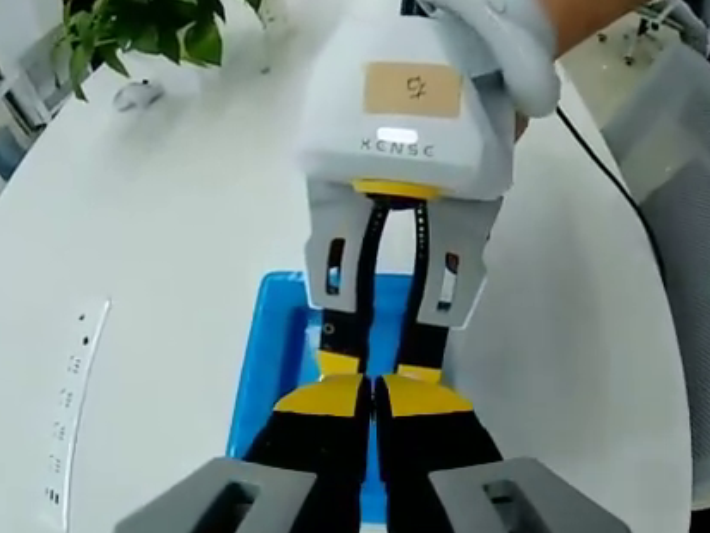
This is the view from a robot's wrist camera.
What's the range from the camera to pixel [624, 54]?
62.1 inches

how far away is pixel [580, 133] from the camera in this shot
14.0 inches

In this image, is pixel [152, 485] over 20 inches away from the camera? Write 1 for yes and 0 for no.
0

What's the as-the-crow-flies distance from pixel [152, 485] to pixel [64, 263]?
12.9 inches

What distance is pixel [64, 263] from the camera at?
15.3 inches

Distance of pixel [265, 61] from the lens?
21.7 inches

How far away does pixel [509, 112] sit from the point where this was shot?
3.9 inches

